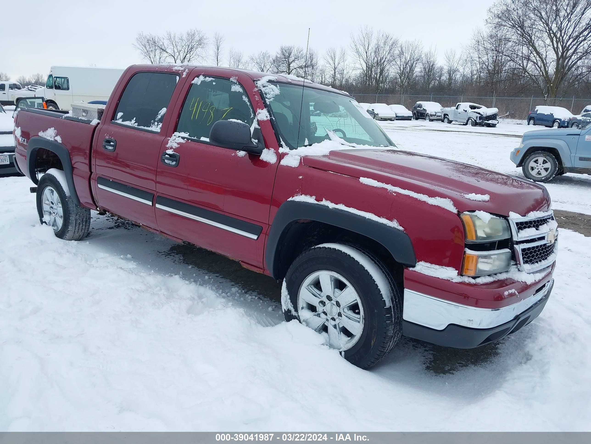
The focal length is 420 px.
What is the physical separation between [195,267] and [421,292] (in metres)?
2.61

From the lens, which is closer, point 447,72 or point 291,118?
point 291,118

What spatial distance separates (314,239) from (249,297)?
3.35 feet

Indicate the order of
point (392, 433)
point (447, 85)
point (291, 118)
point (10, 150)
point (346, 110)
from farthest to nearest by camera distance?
point (447, 85) > point (10, 150) > point (346, 110) > point (291, 118) > point (392, 433)

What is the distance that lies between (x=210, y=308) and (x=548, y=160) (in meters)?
8.99

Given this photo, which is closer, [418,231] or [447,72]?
[418,231]

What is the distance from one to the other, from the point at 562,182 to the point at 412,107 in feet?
99.0

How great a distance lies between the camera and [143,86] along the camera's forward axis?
13.1ft

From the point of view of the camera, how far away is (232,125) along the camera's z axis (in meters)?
2.86

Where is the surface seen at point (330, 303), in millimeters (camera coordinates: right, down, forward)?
(227, 537, 2770)

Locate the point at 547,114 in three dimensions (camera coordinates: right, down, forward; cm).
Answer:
(1706, -727, 2852)

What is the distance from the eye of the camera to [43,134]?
4.62 m

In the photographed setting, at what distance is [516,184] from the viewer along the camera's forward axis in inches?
113

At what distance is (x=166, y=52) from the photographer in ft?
162

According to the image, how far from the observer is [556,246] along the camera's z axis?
2963mm

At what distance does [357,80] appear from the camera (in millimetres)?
55219

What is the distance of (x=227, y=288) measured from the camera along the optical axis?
3.89m

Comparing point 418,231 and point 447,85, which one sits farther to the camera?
point 447,85

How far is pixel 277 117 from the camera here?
3.14 m

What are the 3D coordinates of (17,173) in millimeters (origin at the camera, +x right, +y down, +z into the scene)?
(-5758, -1008, 8719)

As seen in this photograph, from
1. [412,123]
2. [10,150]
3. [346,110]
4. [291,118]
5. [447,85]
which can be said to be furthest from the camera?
[447,85]

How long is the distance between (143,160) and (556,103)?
4094 centimetres

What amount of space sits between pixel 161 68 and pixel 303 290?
254 centimetres
